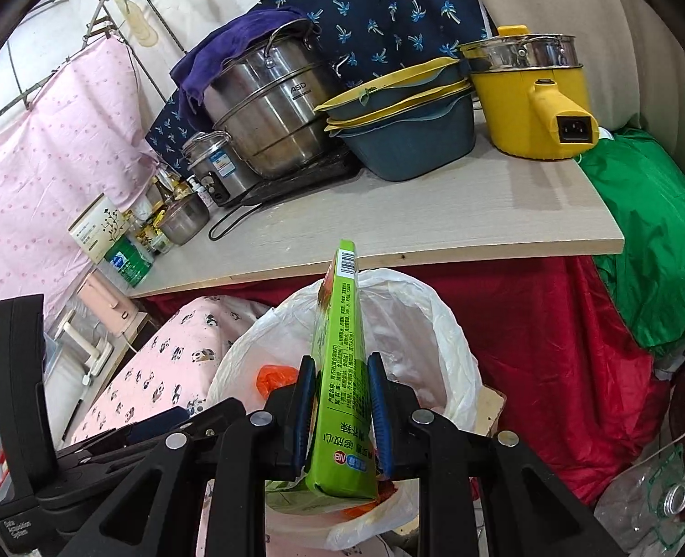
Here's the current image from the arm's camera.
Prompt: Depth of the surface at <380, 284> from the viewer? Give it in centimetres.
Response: 26.0 cm, roughly.

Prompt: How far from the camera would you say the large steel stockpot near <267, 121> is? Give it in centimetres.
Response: About 44.8 cm from the camera.

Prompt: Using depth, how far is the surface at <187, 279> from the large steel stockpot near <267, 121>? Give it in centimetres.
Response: They're about 36.1 cm apart.

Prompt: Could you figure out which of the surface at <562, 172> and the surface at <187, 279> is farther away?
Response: The surface at <187, 279> is further.

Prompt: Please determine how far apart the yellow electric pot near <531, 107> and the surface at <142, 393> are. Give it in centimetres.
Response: Around 70.2 cm.

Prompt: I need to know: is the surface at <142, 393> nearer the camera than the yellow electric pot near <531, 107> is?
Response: No

